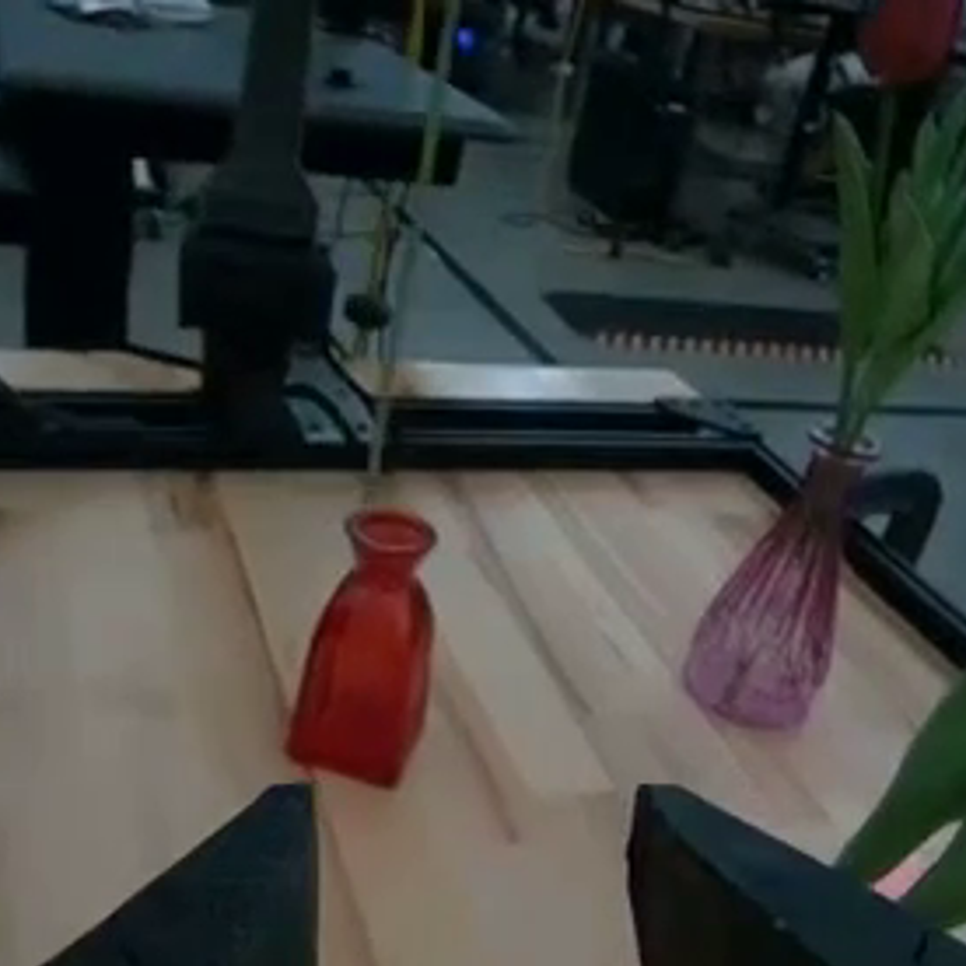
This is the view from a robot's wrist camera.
Nudging the purple vase at 761,652 so it sits further from the image's vertical centre line means moving it which way, right or left? Answer: Right.
If the image were cropped to keep only x >= width / 2, would the purple vase at 761,652 be cut out? Answer: No.
